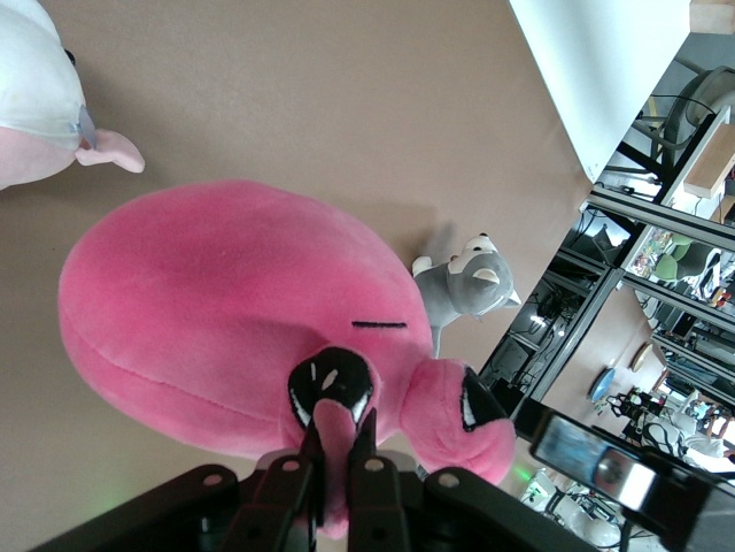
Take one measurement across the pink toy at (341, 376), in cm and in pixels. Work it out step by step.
Actual span ~ 20.8 cm
Opposite edges: (92, 229), (506, 473)
Apparent span = sqrt((506 - 92)**2 + (473 - 229)**2) = 481 px
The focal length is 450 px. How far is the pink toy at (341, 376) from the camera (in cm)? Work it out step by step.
Depth = focal length * actual span / apparent span = 450 * 20.8 / 481 = 19.5 cm
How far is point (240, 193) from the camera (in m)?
0.23
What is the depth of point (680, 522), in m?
0.26
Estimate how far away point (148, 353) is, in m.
0.18
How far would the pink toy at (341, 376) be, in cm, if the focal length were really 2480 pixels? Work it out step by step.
Depth = focal length * actual span / apparent span = 2480 * 20.8 / 481 = 107.2 cm
